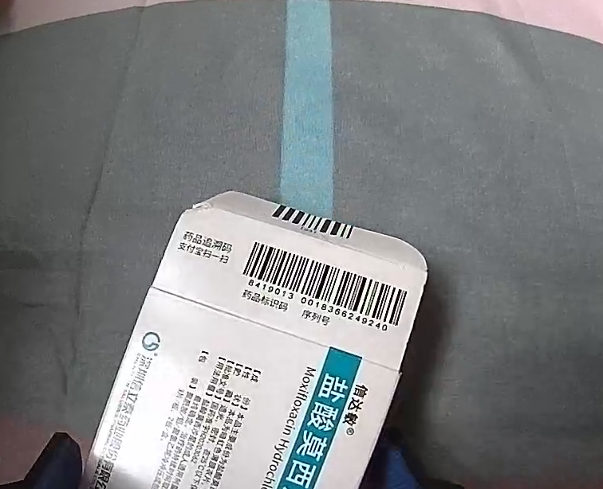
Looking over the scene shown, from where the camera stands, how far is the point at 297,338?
0.105 meters

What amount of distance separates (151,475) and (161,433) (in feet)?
0.034

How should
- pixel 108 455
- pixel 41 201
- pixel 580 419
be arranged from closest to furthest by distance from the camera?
1. pixel 108 455
2. pixel 580 419
3. pixel 41 201

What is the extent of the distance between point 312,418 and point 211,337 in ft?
0.094

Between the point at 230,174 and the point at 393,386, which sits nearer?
the point at 393,386

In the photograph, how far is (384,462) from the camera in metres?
0.106

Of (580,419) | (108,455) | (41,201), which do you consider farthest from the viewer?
(41,201)

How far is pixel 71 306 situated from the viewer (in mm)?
134

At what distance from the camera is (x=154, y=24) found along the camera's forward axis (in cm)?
16.3

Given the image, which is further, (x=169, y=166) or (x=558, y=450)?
(x=169, y=166)

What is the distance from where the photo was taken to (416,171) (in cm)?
14.2

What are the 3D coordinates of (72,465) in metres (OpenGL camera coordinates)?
(-0.051, -0.050, -0.094)

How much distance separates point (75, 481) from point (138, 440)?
1.9 cm

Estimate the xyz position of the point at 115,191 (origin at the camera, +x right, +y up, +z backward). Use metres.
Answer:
(-0.057, 0.018, -0.144)

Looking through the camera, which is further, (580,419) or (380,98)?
(380,98)

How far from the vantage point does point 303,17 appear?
16.0 centimetres

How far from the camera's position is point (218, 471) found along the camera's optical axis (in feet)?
0.319

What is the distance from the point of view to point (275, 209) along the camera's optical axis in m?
0.119

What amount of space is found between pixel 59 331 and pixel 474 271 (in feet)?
0.400

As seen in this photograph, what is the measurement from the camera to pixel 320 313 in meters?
0.107

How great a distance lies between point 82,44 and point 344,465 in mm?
169

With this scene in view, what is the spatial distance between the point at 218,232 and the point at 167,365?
33mm

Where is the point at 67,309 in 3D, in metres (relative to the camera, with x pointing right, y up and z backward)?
(-0.070, -0.018, -0.133)
